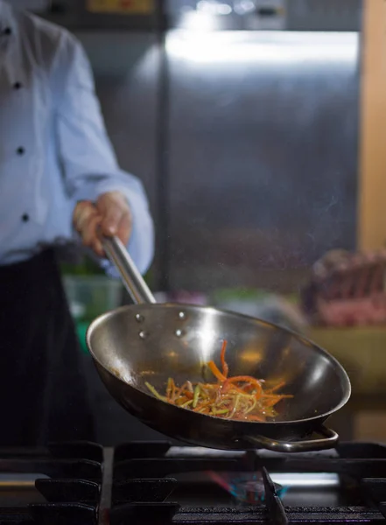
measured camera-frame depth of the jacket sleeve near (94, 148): 161.8 centimetres.
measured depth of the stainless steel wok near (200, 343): 152.6 centimetres.
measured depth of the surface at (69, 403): 158.6 centimetres.
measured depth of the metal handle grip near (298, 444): 125.8 centimetres.
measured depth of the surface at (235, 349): 152.4 centimetres.
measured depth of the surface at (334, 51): 165.5 centimetres.
